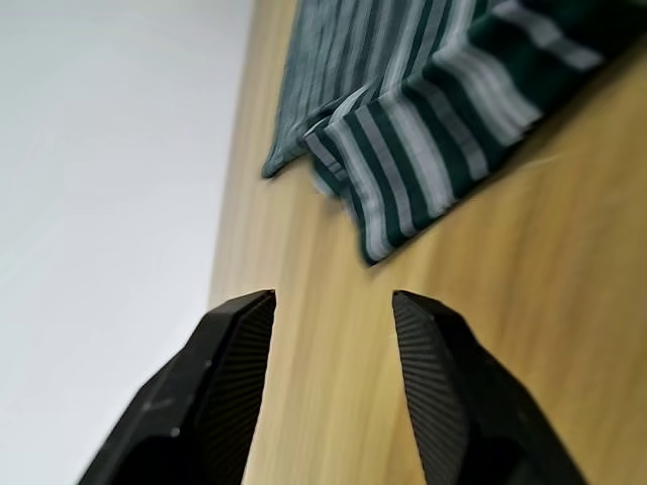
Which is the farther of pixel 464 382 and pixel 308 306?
pixel 308 306

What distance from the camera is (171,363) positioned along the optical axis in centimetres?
6.2

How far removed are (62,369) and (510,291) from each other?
734mm

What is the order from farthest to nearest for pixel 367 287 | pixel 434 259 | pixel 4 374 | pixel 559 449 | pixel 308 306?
pixel 4 374 → pixel 308 306 → pixel 367 287 → pixel 434 259 → pixel 559 449

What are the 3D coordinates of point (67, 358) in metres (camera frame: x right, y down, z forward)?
(-0.479, 0.176, 0.563)

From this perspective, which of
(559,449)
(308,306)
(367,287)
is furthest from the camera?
(308,306)

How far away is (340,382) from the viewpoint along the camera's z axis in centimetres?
22.8

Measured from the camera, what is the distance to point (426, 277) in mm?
162

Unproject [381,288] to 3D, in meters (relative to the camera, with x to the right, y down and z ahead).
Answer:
(0.035, 0.017, 0.196)

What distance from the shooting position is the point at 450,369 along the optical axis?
2.43 inches

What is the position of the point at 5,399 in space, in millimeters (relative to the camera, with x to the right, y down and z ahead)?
(-564, 241, 523)

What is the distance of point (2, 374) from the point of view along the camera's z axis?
514 millimetres

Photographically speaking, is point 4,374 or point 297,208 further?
point 4,374

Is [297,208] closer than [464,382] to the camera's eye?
No

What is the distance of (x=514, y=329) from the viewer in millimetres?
120

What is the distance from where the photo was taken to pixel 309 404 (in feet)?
0.86

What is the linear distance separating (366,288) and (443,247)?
0.07m

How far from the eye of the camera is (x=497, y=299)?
0.13 m

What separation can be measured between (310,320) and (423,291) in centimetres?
13.3

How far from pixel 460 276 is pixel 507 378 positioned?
0.09 m

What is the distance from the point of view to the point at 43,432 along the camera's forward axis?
0.56 meters

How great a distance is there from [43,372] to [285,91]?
638 mm

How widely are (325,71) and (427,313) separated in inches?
11.17
